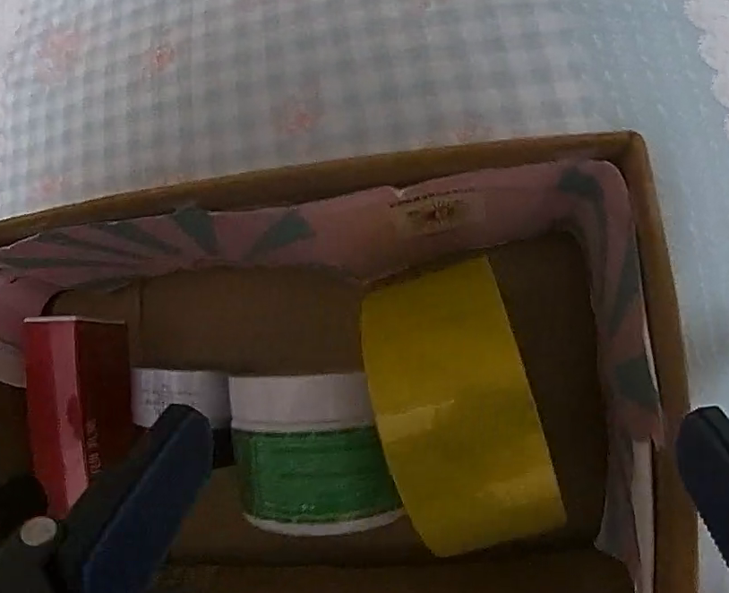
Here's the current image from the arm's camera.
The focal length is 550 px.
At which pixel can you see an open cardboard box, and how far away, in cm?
(664, 271), 12.1 centimetres
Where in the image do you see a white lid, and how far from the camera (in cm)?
(300, 400), 17.7 centimetres
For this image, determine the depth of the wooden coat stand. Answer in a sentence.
There isn't a wooden coat stand in this view.
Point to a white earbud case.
There isn't a white earbud case in this view.
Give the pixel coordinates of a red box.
(69, 406)
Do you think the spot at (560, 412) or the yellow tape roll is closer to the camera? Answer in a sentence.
Between the spot at (560, 412) and the yellow tape roll, the lens is nearest to the yellow tape roll.
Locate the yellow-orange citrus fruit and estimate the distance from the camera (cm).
I can't spot any yellow-orange citrus fruit.
